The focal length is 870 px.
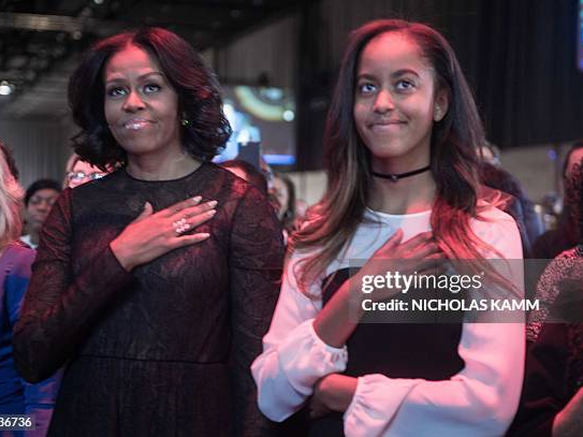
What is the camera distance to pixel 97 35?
223 inches

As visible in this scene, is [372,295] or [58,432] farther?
[58,432]

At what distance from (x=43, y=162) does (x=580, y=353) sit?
1.48 metres

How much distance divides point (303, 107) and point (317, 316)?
9.03 meters

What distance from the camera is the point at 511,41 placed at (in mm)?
5737

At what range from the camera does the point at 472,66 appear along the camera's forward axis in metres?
1.87

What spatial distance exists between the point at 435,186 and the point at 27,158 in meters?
1.21

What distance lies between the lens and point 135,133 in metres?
1.59

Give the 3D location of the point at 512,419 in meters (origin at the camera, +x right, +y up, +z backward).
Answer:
(0.31, -0.29, -1.24)

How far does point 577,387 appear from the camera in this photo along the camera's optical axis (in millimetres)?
1364

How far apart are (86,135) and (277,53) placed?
924 cm

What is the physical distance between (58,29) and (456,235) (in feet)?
13.1

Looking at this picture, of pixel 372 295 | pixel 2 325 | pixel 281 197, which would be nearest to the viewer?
pixel 372 295

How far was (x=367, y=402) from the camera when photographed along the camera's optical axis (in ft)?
4.07

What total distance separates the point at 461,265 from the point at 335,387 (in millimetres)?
255

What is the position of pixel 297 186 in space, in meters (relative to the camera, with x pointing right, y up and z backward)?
(0.07, 0.37, -10.09)

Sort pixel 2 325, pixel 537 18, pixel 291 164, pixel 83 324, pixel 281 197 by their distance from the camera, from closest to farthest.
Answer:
pixel 83 324
pixel 2 325
pixel 281 197
pixel 537 18
pixel 291 164

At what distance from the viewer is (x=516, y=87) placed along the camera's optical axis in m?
4.15

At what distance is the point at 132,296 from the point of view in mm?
1531

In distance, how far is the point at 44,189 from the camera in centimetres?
273

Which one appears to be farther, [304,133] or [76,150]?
[304,133]

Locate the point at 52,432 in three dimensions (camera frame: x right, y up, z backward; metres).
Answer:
(-0.43, -0.38, -1.56)

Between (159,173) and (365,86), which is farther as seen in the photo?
(159,173)
